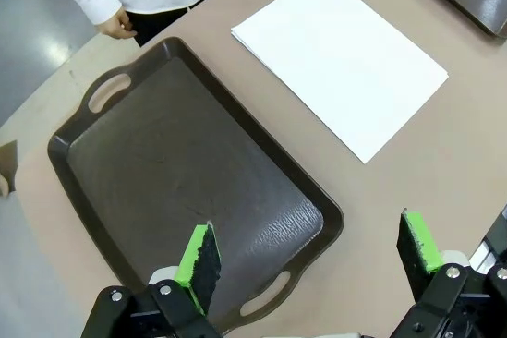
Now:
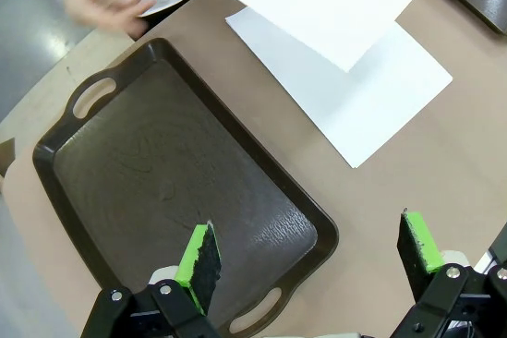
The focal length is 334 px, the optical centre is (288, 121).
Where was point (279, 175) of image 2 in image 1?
[288, 163]
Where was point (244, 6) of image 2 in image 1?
[251, 14]
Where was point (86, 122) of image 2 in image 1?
[101, 116]
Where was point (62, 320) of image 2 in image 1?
[62, 322]
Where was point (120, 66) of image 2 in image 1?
[135, 63]
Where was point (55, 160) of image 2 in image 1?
[70, 152]
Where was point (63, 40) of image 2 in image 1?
[66, 44]
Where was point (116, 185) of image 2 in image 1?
[131, 175]
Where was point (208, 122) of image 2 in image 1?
[220, 116]
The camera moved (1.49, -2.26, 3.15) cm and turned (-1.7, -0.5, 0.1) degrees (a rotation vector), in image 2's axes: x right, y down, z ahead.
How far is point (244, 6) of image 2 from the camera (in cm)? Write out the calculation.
Match in image 1: (251, 14)
Lens distortion: small
With the camera's turn undone = (251, 14) rotated by (1.7, 0.5, -0.1) degrees = (253, 3)
Disparity in x = 253 - 244 = 9 px, too small to triangulate
Depth by eye ~ 51.1 cm
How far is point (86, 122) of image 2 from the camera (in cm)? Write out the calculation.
Match in image 1: (101, 116)
Lens distortion: too large to triangulate
Depth by eye ~ 44.6 cm
